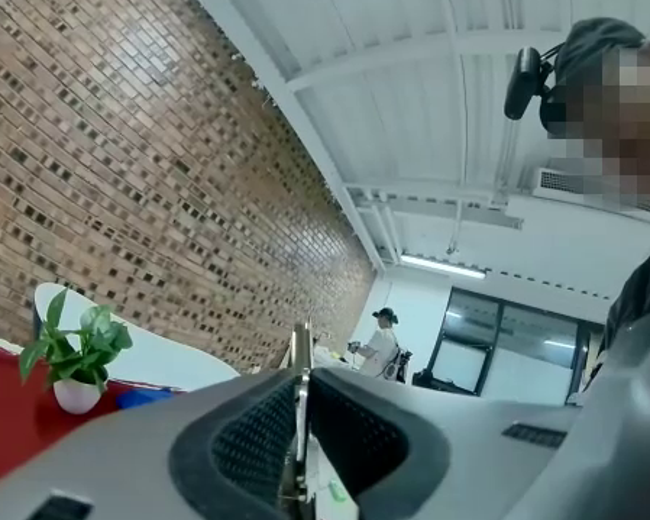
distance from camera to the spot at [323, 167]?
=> I'd say 2409 millimeters.
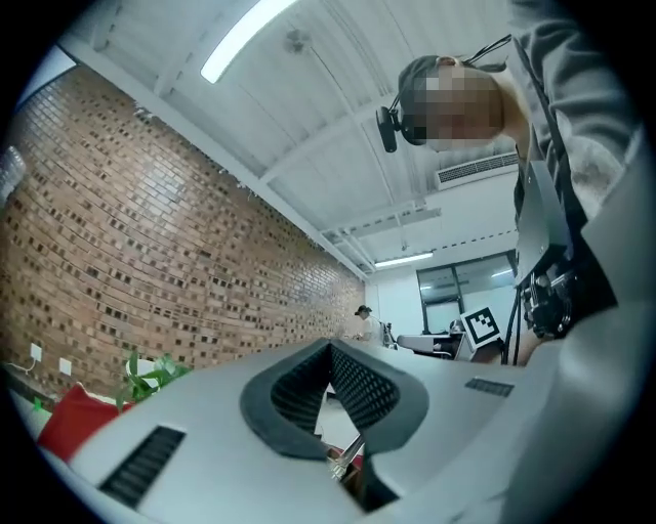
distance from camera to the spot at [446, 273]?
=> I'd say 3707 millimeters.
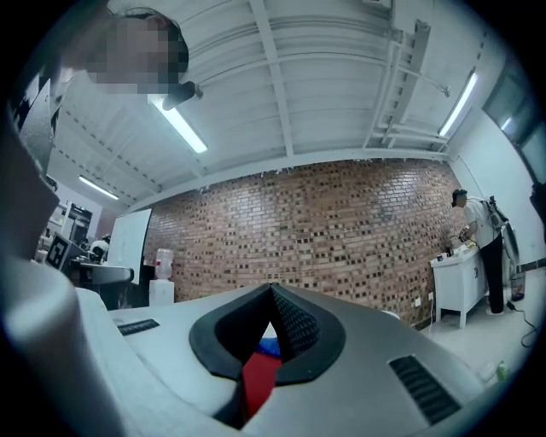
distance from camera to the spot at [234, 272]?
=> I'd say 1600 millimeters.
